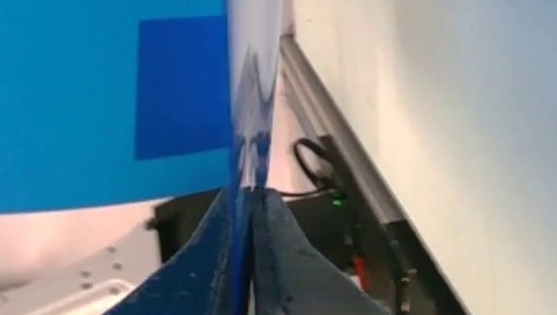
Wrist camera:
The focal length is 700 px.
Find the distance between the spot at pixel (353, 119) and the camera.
52.2 cm

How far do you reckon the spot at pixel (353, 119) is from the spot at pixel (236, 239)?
41.9 cm

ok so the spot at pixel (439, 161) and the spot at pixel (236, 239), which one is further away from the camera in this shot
The spot at pixel (439, 161)

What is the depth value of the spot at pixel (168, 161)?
30.3 cm

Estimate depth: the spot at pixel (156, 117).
29.2 cm

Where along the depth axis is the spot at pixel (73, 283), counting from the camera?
53.3 cm

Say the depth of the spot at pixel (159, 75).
28.3 cm

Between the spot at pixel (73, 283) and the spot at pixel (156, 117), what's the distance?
28.6 cm

